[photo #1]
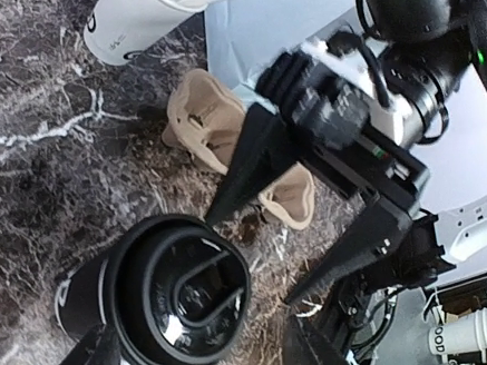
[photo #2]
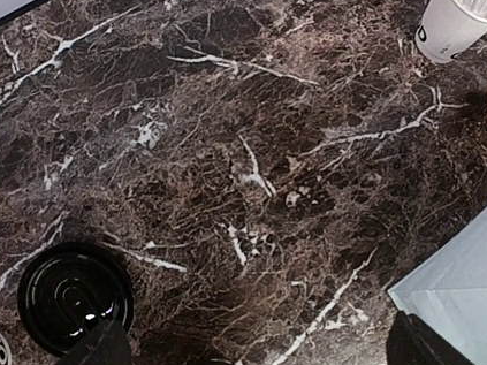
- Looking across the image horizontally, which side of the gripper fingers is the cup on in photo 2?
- Right.
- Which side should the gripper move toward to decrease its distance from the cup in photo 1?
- Left.
